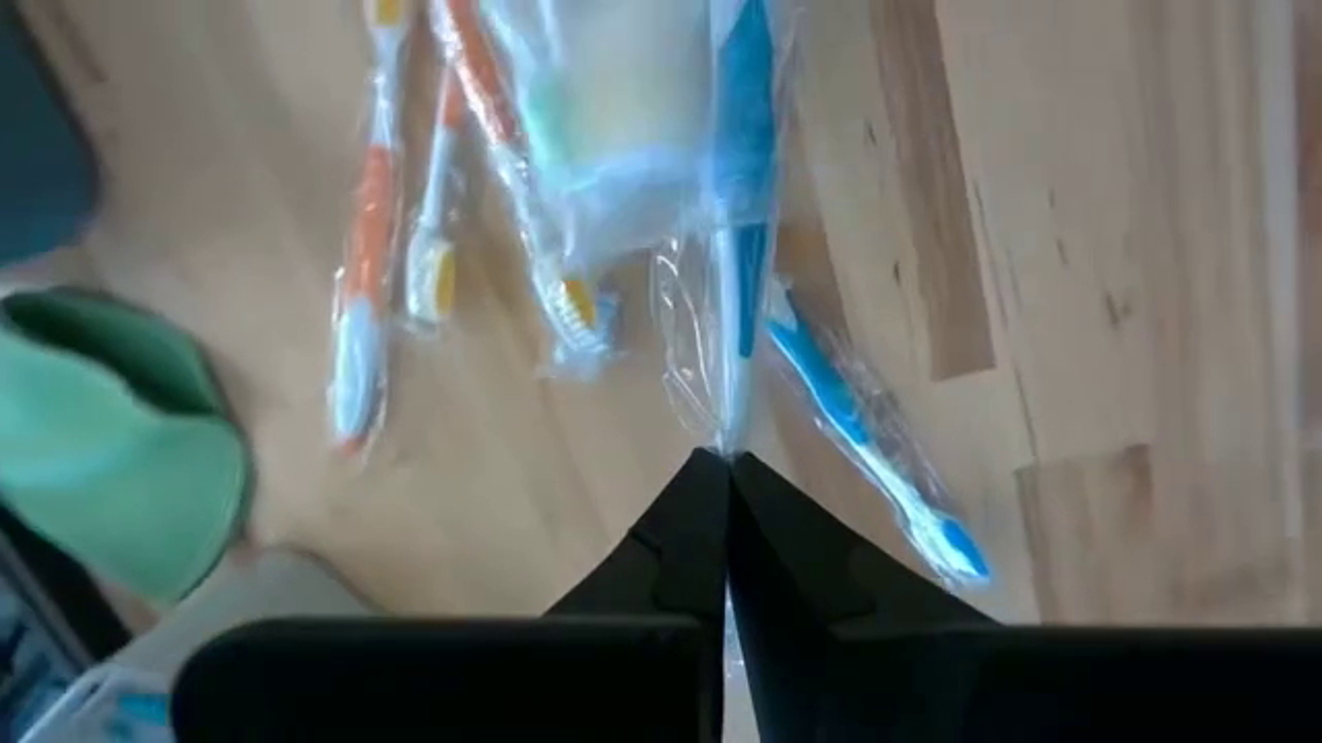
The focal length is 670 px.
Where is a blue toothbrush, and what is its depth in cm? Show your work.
Location: (942, 539)
Endpoints: (768, 308), (974, 583)
Size in the image = √((974 − 768)² + (583 − 308)²) = 344 px
True size ≈ 12.2 cm
Distance from the camera = focal length × true size ÷ size in the image = 670 × 12.2 ÷ 344 = 23.8 cm
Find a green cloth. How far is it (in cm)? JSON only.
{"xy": [120, 444], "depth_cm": 26.0}
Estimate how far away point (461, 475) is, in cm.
26.5
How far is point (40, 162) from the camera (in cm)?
21.7
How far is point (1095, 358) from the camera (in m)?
0.215
